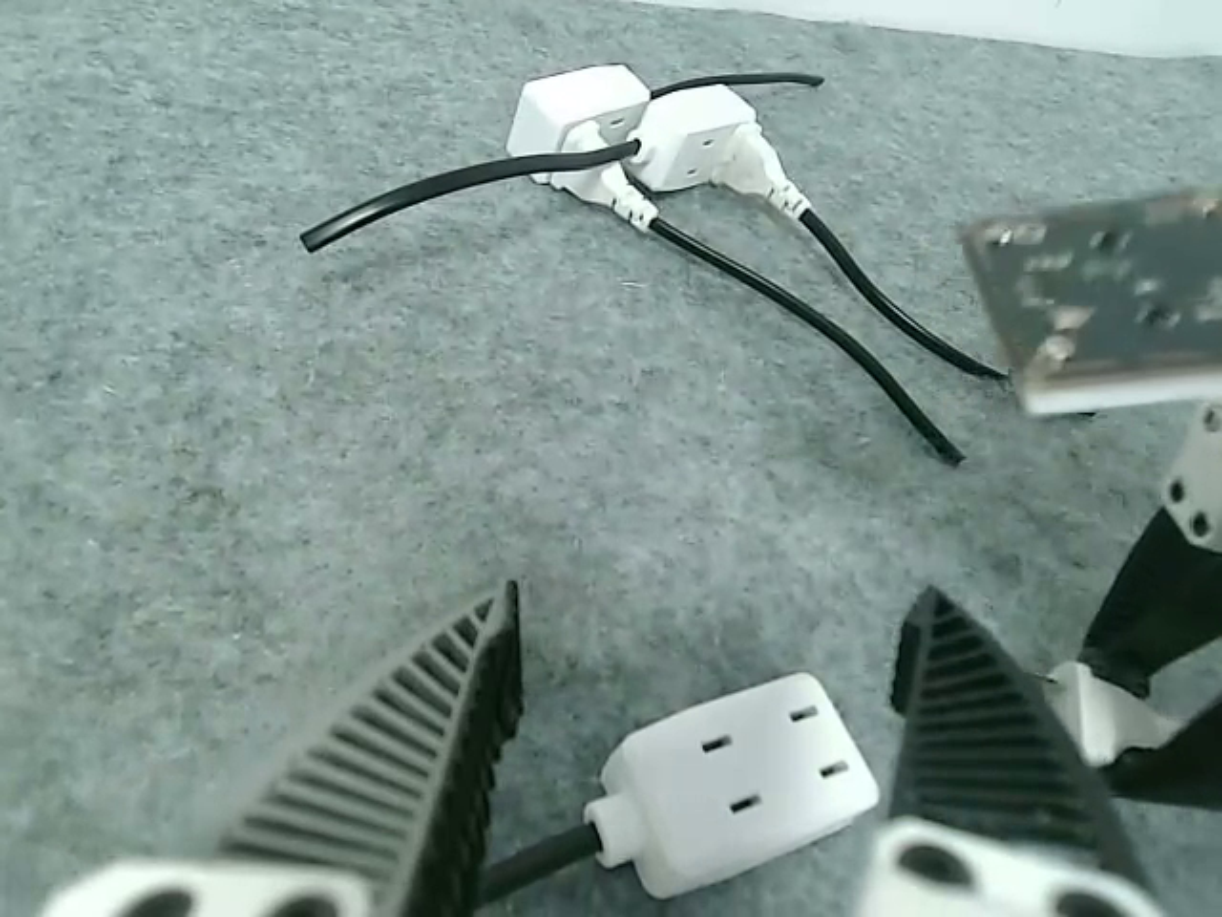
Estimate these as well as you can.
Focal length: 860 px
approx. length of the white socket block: 5.7cm
